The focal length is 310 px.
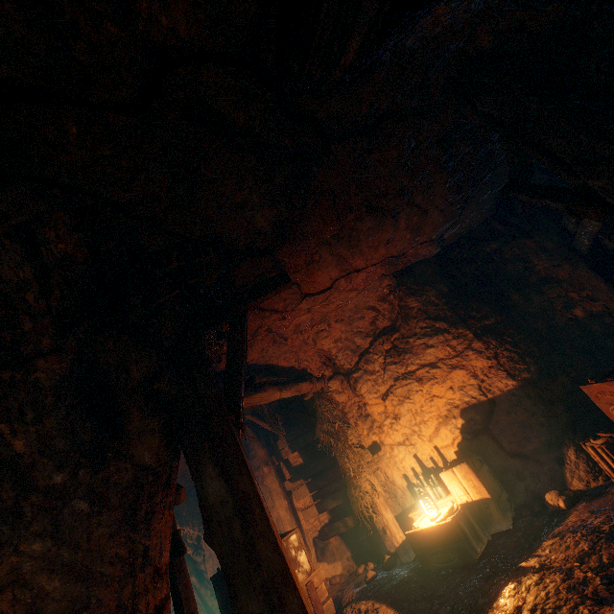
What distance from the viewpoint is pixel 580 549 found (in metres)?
3.38

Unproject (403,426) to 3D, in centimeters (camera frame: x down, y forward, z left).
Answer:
(265, 682, -214)

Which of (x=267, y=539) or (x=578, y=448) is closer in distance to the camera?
(x=267, y=539)

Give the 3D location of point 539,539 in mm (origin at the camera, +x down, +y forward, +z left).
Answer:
(3191, 4211, -3191)

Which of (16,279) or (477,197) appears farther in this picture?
(477,197)

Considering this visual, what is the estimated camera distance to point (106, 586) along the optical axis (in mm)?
2242

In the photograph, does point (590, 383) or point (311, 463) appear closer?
point (590, 383)

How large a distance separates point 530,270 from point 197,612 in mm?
7227

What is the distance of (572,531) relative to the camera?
3.71 metres

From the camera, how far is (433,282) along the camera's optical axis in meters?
6.39

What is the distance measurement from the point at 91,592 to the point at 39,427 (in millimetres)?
1221

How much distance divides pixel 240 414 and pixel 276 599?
58.2 inches

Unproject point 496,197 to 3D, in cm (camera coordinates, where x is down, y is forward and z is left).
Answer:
(-204, 570, -352)

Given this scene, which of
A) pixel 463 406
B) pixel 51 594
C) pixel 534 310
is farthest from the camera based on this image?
pixel 463 406

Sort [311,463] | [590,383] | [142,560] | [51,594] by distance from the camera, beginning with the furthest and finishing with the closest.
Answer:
1. [311,463]
2. [590,383]
3. [142,560]
4. [51,594]

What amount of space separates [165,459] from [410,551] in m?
5.66

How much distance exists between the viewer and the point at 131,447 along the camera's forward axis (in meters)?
2.85

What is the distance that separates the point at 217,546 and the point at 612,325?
6466 millimetres

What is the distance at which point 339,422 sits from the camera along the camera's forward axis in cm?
702

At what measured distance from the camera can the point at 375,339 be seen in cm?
714

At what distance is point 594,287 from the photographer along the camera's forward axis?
493cm

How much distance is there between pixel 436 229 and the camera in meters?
5.46

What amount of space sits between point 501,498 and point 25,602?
6.20 meters
